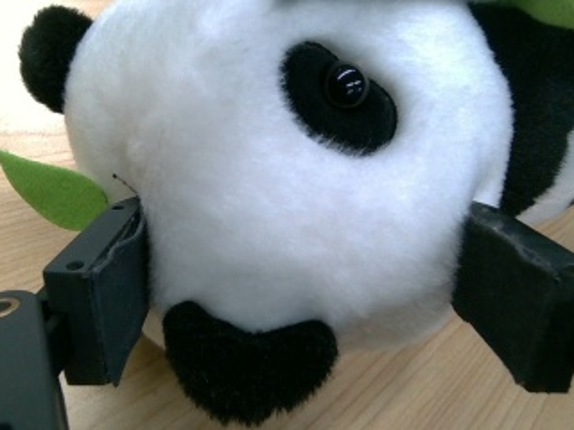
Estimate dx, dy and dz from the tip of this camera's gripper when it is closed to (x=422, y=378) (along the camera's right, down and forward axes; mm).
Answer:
(50, 55, 39)

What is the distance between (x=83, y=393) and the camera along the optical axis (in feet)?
0.363

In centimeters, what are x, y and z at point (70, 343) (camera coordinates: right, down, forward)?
(-3.8, 2.3, 6.6)

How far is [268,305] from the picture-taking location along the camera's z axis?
0.234 ft

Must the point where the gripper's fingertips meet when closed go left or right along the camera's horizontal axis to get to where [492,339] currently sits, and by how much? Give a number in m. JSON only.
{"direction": "right", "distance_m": 0.038}

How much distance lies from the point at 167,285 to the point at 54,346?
0.023 metres

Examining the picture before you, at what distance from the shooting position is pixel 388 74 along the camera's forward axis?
0.243 ft

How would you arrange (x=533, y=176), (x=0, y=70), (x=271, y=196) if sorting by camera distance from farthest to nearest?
(x=0, y=70), (x=533, y=176), (x=271, y=196)

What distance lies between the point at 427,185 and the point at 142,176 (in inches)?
2.25

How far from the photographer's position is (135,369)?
0.120m

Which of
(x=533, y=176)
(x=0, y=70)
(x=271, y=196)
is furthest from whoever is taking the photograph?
(x=0, y=70)

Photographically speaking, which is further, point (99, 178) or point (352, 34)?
point (99, 178)

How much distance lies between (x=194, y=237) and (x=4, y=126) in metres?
0.143

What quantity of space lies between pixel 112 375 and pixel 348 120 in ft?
0.213

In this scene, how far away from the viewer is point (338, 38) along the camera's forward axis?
0.073 metres

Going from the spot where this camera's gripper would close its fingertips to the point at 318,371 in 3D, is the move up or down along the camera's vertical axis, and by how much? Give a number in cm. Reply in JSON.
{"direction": "down", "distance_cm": 2.1}

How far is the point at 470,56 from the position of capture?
7.8 cm

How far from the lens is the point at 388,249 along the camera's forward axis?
2.86 inches

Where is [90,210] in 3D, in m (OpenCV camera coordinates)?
(-0.055, -0.001, 0.105)

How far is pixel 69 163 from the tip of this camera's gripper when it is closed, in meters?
0.108

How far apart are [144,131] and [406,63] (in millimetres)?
53

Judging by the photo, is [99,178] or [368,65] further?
[99,178]

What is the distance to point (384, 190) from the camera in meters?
0.071

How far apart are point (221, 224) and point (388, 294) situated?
0.034m

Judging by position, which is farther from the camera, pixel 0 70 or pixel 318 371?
pixel 0 70

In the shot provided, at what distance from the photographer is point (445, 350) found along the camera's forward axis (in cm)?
16.4

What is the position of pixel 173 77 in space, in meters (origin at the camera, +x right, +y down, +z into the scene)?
(-0.021, -0.026, 0.071)
